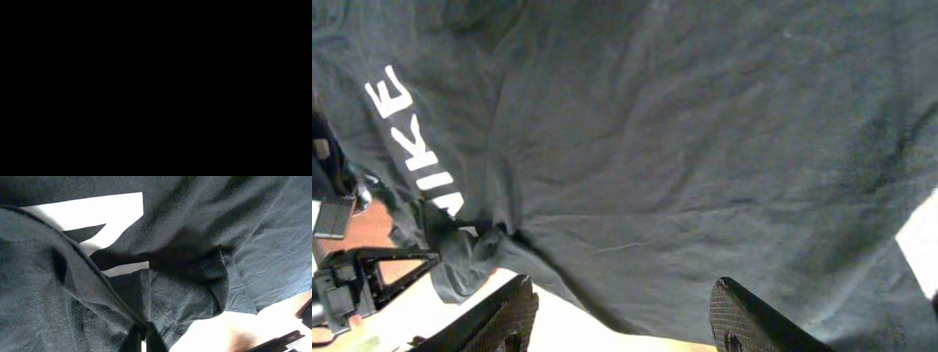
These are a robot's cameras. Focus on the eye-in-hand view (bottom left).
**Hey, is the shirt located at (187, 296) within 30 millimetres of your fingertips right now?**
no

